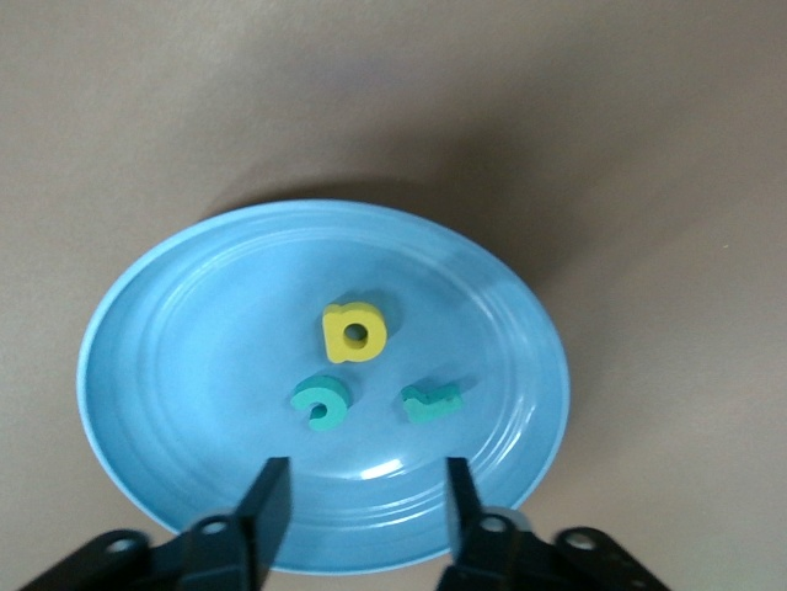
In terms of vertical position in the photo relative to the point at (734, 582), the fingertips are further up.
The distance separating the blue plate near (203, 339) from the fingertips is 8.8 centimetres.
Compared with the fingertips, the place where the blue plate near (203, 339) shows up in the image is higher.
